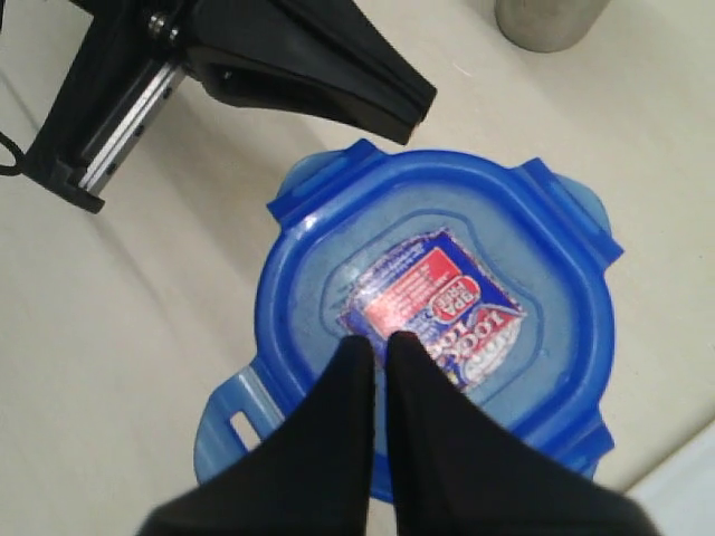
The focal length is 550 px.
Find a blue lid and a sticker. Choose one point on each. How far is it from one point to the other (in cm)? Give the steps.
Blue lid: pixel (492, 213), depth ≈ 13.6 cm
Sticker: pixel (441, 300), depth ≈ 13.1 cm
Gap in the image plane ≈ 2.5 cm
Depth gap = 13.6 − 13.1 = 0.5 cm
Total distance = √(gap in the image plane² + depth gap²) = √(2.5² + 0.5²) = 2.5 cm
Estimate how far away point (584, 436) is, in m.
0.12
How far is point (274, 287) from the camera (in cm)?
13.2
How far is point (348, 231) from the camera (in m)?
0.14
